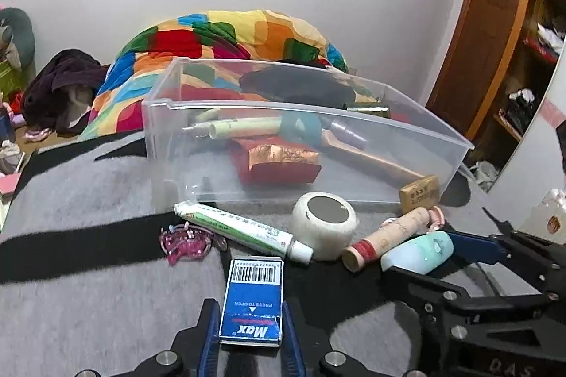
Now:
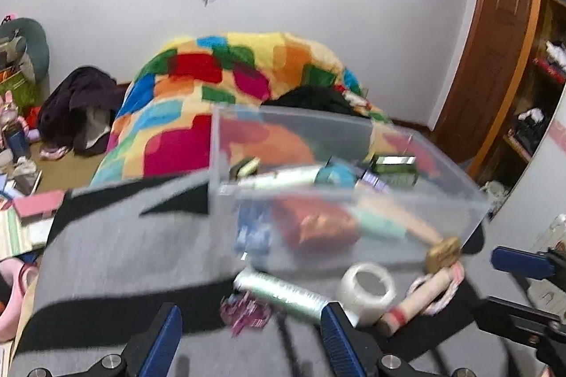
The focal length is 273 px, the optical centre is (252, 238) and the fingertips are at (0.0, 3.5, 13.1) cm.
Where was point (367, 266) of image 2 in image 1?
[326, 194]
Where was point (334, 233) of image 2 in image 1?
[288, 163]
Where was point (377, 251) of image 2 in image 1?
[342, 191]
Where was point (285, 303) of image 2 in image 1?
[228, 231]
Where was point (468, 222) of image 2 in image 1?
[448, 165]
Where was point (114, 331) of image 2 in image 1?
[53, 264]
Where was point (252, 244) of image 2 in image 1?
[202, 180]
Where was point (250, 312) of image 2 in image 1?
[189, 241]
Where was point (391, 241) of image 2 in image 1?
[358, 180]
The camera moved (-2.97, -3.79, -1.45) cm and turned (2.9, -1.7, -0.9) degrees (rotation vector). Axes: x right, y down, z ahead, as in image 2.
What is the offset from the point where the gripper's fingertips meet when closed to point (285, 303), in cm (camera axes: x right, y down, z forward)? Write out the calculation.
Same point in image 1: (228, 231)
Lens distortion: small
Corrected for the turn = (228, 231) rotated by (-2.9, 1.7, 0.9) degrees = (236, 245)
Shift in y = 245 − 303 = -58 px
Pixels from centre = 245 − 238 = 7 px
Depth = (focal length × move down − pixels from centre × move ahead) ÷ shift = (273 × (-3.79) − 7 × (-1.45)) ÷ (-58) = (-1034.67 − (-10.15)) ÷ (-58) = -1024.52 ÷ (-58) = 17.7 cm
Right of the camera = (x − centre x) × depth ÷ focal length = (285 − 252) × 17.7 ÷ 273 = 2.1 cm
Down from the camera = (y − centre y) × depth ÷ focal length = (303 − 238) × 17.7 ÷ 273 = 4.2 cm
From the fingertips = (right, down, depth) − fingertips = (2.1, 4.2, 17.7) − (0.0, 3.5, 13.1) = (2.1, 0.7, 4.6) cm
Between the fingers? no
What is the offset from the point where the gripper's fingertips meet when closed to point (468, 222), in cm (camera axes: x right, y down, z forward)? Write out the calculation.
Same point in image 1: (448, 165)
Lens distortion: too large to triangulate
Depth by eye ≈ 19.2 cm
Right of the camera ≈ 19.9 cm
Down from the camera ≈ -1.5 cm
From the fingertips = (right, down, depth) − fingertips = (19.9, -1.5, 19.2) − (0.0, 3.5, 13.1) = (19.9, -5.0, 6.1) cm
Between the fingers? no
